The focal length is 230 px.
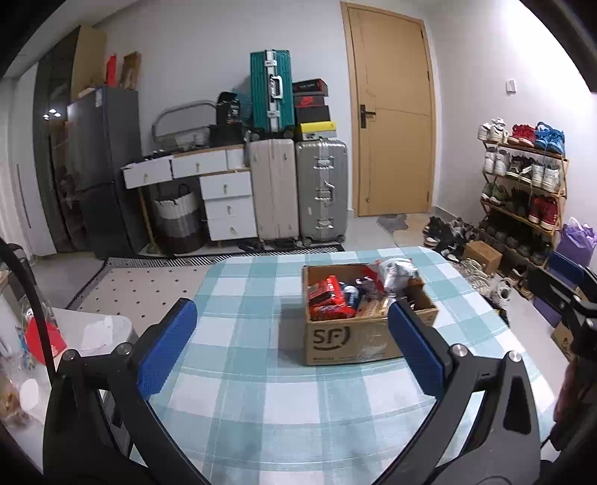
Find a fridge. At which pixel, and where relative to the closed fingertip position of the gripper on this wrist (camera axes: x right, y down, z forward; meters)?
[100, 168], offset (-1.672, -0.612, 1.288)

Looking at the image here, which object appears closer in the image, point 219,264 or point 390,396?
point 390,396

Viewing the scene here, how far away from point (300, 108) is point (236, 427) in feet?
6.36

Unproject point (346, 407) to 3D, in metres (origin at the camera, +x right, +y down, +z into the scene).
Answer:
(0.089, 0.287, 0.295)

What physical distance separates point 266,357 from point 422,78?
2.94 m

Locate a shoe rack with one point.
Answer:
[522, 194]

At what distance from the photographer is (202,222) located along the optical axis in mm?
1983

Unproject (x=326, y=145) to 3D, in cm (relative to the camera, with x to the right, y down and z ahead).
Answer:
(25.3, -67.0, 163.1)

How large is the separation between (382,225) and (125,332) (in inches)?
92.07

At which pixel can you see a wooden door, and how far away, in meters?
(392, 112), 2.042 meters

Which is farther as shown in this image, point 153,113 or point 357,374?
point 153,113

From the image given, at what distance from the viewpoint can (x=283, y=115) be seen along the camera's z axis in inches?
64.72

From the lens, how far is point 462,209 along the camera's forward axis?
204.2 centimetres

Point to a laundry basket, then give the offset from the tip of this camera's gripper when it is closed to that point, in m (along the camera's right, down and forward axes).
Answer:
(175,220), offset (-0.994, -0.154, 1.651)

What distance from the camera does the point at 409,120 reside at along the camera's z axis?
6.824ft

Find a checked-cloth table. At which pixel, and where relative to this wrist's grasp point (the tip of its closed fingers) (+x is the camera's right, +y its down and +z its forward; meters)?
[254, 336], offset (-0.083, 0.187, 0.332)

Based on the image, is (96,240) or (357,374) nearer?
(357,374)

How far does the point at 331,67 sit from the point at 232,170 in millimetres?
1449

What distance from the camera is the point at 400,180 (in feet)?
7.76

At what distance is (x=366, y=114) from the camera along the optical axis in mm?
2049

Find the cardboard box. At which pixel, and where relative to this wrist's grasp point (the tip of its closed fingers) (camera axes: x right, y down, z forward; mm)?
(351, 336), offset (98, 134, 216)

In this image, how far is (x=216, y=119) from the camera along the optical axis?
5.416 feet

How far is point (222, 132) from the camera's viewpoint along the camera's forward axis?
5.433 ft
